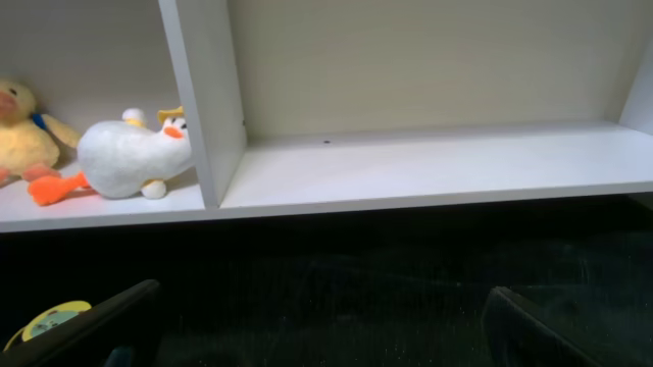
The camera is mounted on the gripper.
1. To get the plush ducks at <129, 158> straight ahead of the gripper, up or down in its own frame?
down
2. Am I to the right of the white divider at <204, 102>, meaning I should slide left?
yes
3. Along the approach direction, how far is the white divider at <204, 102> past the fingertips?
21.9 cm
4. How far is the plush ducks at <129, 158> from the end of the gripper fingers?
29.0 cm
